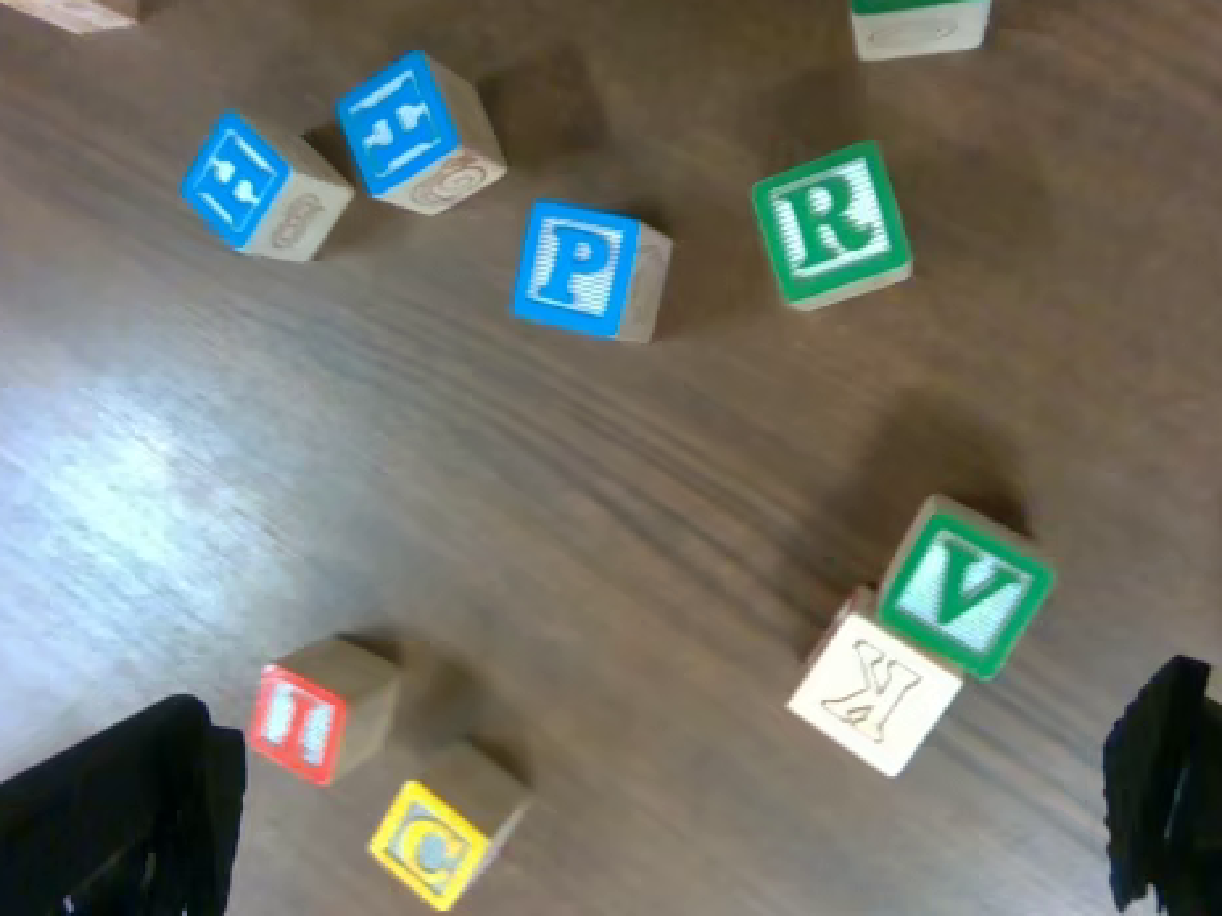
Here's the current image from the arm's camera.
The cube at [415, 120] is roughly 4 cm across.
